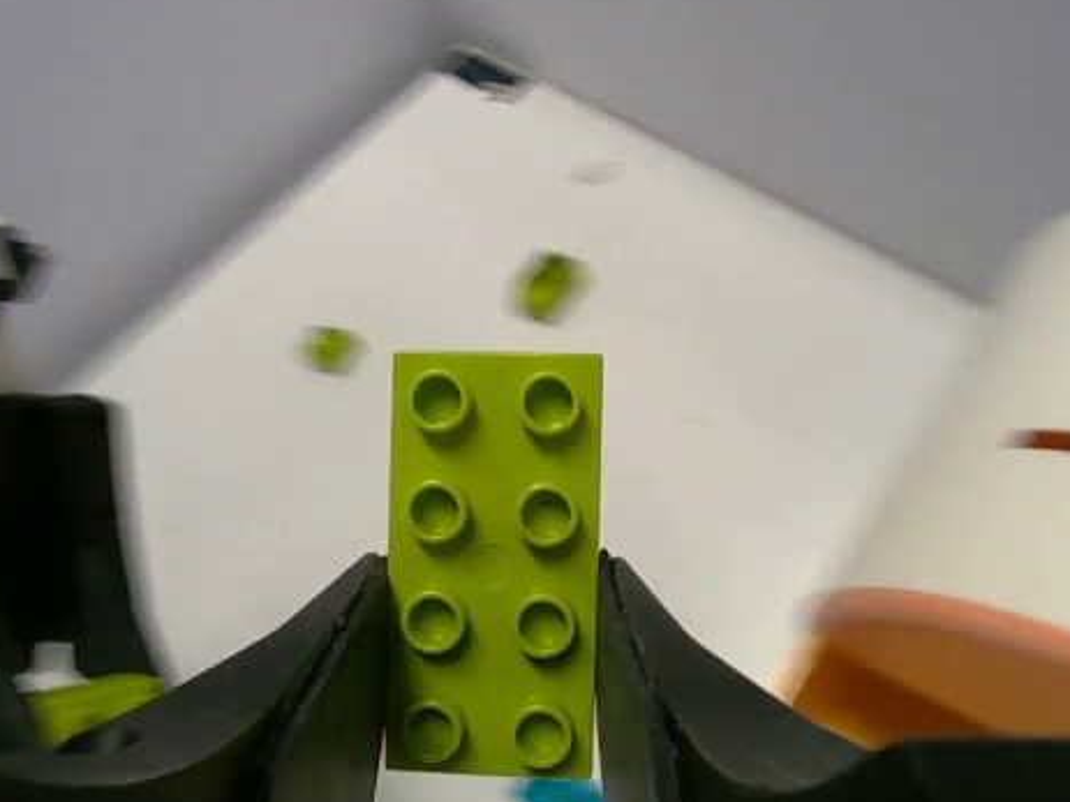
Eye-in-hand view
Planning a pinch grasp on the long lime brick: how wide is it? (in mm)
31
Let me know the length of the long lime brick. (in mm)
63
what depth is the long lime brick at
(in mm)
134
